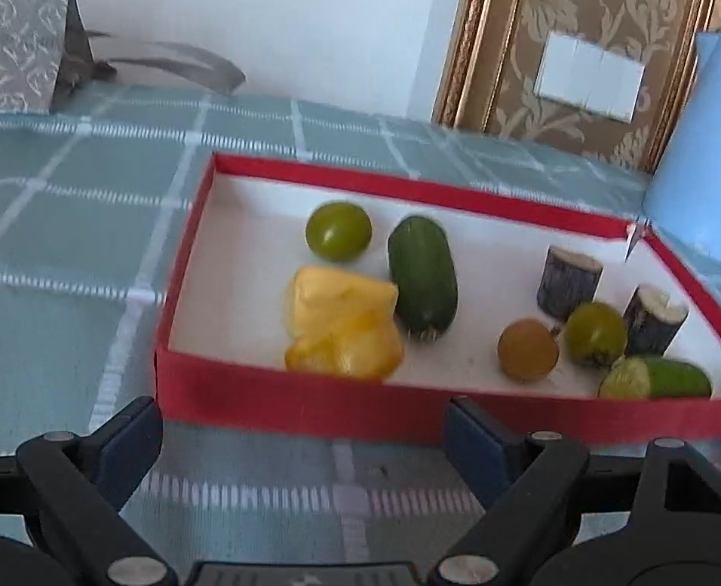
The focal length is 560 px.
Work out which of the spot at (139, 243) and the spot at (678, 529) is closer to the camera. spot at (678, 529)
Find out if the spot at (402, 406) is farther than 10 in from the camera Nope
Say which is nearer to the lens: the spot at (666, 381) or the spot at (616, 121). spot at (666, 381)
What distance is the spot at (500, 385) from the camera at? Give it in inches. 10.0
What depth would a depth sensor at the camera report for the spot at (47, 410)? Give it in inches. 7.1
